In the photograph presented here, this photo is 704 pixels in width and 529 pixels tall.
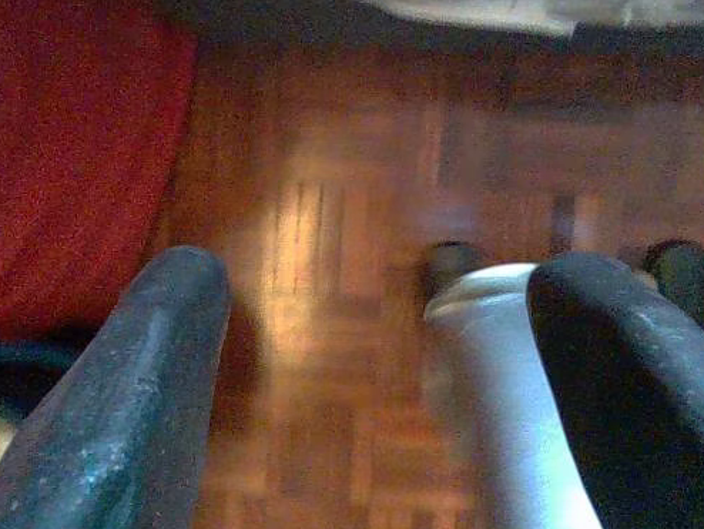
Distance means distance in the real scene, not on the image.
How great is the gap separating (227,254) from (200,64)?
0.712ft

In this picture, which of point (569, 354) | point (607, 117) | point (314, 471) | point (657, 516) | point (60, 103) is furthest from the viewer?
point (314, 471)

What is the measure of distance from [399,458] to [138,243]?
1.273ft

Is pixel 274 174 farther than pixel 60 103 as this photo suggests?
Yes

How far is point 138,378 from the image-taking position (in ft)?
0.203

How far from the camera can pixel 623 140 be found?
601mm

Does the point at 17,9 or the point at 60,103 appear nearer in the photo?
the point at 17,9

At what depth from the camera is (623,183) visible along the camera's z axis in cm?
60.8

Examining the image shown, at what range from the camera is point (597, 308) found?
0.265 feet

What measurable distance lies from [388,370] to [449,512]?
0.192 metres

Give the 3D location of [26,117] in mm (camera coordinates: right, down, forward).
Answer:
(-245, -110, 416)

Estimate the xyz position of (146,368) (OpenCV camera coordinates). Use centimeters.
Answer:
(-2.3, 1.2, 6.3)

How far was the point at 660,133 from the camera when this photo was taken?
59.7 cm

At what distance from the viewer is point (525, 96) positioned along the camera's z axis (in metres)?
0.601

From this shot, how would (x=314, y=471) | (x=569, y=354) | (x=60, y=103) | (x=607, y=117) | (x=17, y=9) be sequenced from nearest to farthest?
1. (x=569, y=354)
2. (x=17, y=9)
3. (x=60, y=103)
4. (x=607, y=117)
5. (x=314, y=471)

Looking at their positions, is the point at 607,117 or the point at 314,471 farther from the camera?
the point at 314,471

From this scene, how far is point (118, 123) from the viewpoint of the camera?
520 mm

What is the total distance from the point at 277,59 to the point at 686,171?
45.1cm

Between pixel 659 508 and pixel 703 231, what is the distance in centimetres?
64.2

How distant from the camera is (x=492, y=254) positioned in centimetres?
63.1

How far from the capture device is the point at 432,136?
616 millimetres

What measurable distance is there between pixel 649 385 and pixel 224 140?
623 millimetres

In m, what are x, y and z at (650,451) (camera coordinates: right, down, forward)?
(0.035, 0.022, 0.069)
